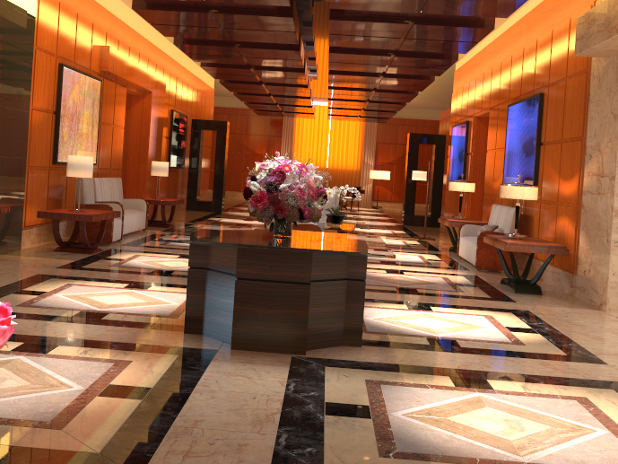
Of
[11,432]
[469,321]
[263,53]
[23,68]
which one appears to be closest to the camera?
[11,432]

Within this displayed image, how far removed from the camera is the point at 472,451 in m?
3.82

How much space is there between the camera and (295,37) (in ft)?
38.9

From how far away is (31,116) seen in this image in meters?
10.4

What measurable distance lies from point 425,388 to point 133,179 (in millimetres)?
12761

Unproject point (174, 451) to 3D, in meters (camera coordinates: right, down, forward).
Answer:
(-0.59, 0.96, 3.52)

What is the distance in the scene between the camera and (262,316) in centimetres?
551

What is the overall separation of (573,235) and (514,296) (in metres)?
1.12

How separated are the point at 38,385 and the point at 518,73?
10.3 metres

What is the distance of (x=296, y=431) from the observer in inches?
154

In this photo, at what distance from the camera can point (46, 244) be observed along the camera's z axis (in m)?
11.1

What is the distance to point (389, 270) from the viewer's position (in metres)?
10.9

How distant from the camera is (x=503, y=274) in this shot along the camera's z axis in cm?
1140

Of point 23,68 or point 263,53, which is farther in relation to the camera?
point 263,53

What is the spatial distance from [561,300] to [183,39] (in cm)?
762

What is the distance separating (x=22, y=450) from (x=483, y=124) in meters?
14.3

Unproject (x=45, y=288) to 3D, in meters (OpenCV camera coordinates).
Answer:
(-2.48, 0.53, 7.45)

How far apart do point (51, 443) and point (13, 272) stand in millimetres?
5222

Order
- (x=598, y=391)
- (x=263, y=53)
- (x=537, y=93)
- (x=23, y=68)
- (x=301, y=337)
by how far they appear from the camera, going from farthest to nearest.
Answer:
(x=263, y=53) → (x=537, y=93) → (x=23, y=68) → (x=301, y=337) → (x=598, y=391)

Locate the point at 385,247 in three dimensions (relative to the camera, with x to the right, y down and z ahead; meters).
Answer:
(0.56, 0.11, 5.85)

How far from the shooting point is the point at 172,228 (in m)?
15.3

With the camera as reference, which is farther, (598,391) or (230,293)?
(230,293)

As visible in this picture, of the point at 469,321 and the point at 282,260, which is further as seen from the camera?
the point at 469,321
